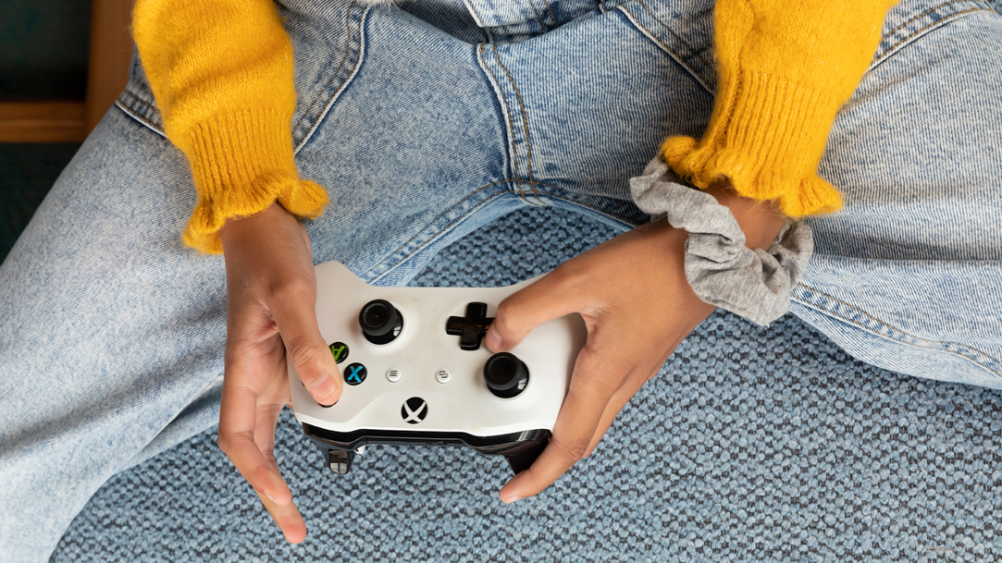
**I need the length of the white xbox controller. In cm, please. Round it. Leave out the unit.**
14

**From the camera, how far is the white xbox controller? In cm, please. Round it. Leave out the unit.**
48

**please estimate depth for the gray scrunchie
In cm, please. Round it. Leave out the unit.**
46

